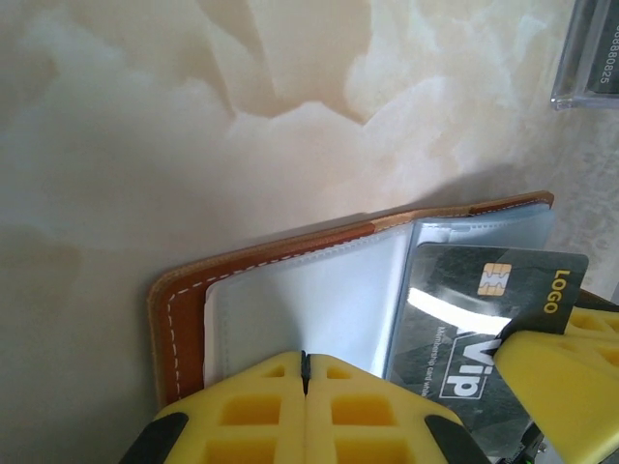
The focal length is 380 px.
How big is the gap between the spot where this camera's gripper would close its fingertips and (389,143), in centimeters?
6.1

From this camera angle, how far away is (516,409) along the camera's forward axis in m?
0.137

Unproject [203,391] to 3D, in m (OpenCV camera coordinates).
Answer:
(-0.019, 0.029, 0.070)

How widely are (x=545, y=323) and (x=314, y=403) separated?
9.4 centimetres

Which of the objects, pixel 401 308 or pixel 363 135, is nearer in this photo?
pixel 363 135

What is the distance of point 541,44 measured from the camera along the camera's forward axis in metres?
0.134

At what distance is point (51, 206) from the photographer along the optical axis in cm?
5.3

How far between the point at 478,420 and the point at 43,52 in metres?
0.159

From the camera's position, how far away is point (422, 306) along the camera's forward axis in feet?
0.380

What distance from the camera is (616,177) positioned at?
0.283 m

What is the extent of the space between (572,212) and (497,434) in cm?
15.9

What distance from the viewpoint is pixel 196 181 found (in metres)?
0.066

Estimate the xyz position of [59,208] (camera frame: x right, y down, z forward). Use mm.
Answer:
(-35, -4, 54)

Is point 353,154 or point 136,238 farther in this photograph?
point 353,154

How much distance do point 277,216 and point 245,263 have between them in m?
0.012

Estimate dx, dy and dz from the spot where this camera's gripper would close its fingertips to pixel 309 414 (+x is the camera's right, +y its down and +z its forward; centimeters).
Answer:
(0.0, -0.4, -3.1)

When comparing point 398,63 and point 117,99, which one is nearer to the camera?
point 117,99

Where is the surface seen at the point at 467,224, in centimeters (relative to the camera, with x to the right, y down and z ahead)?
(4.8, -0.3, 11.1)

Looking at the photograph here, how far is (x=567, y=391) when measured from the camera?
0.111m

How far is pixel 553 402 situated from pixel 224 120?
0.403 ft

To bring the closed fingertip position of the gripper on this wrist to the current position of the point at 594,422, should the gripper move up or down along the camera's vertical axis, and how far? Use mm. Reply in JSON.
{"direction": "down", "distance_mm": 19}

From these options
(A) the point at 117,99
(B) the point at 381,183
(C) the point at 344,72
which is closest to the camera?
(A) the point at 117,99

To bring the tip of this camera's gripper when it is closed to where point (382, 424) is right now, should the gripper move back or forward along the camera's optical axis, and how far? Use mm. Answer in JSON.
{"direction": "back", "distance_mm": 24}

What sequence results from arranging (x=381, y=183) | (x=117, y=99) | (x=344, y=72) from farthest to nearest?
(x=381, y=183)
(x=344, y=72)
(x=117, y=99)

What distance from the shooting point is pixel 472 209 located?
0.126 meters

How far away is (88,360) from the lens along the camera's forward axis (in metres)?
0.064

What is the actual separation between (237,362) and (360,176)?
52mm
